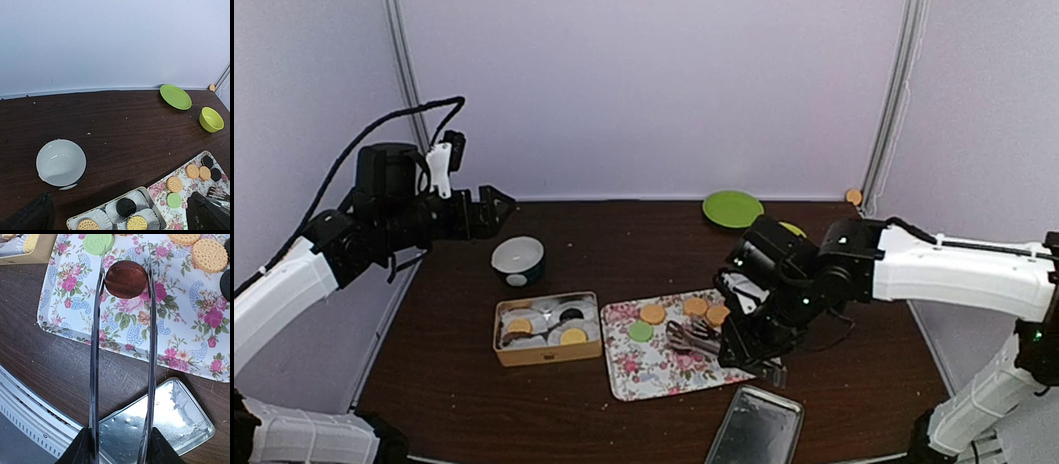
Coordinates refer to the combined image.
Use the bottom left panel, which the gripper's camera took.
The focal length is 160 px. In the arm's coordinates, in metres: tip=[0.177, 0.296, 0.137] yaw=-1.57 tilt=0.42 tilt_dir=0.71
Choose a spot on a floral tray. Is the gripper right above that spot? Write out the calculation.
Floral tray: pixel (186, 335)
Spot straight below the gripper: (145, 379)
Offset right in the picture ≈ 0.052 m
Offset up in the picture ≈ 0.059 m
Picture right, in the arm's axes = (cos(yaw), sin(yaw)) = (cos(-1.57), sin(-1.57)) = (0.001, -1.000)
Picture up, in the arm's axes = (-sin(yaw), cos(yaw)) = (1.000, 0.001)
Move = offset right · picture right + offset up · picture up = 0.052 · (0.001, -1.000) + 0.059 · (1.000, 0.001) = (0.059, -0.052) m
Target = tip + move = (0.177, 0.296) + (0.059, -0.052) = (0.236, 0.244) m
Distance to move = √(0.059² + (-0.052)²) = 0.079 m
Lined up (within 0.02 m)? 0.079 ≥ 0.02, so no
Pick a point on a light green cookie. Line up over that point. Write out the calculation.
Light green cookie: pixel (97, 241)
Spot straight below the gripper: (145, 379)
Offset right in the picture ≈ -0.058 m
Offset up in the picture ≈ 0.191 m
Picture right, in the arm's axes = (cos(yaw), sin(yaw)) = (cos(-1.57), sin(-1.57)) = (0.001, -1.000)
Picture up, in the arm's axes = (-sin(yaw), cos(yaw)) = (1.000, 0.001)
Move = offset right · picture right + offset up · picture up = -0.058 · (0.001, -1.000) + 0.191 · (1.000, 0.001) = (0.191, 0.058) m
Target = tip + move = (0.177, 0.296) + (0.191, 0.058) = (0.368, 0.354) m
Distance to move = √(0.191² + 0.058²) = 0.200 m
Lined up already (within 0.02 m)? 0.200 ≥ 0.02, so no
